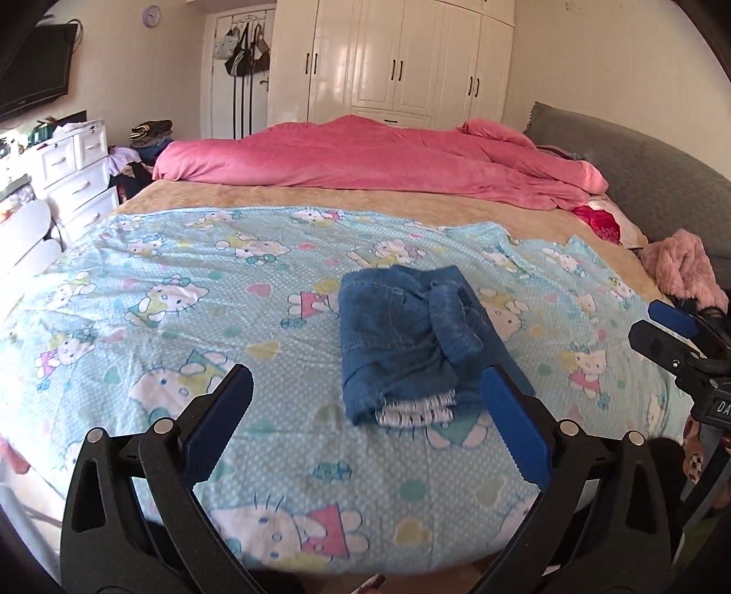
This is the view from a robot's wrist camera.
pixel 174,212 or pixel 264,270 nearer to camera pixel 264,270
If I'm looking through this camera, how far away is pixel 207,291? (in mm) 346 mm
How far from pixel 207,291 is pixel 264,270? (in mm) 91 mm
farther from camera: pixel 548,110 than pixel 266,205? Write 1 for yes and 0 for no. 1
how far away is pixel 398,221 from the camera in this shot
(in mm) 567 mm
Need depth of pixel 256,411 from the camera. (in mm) 224 mm
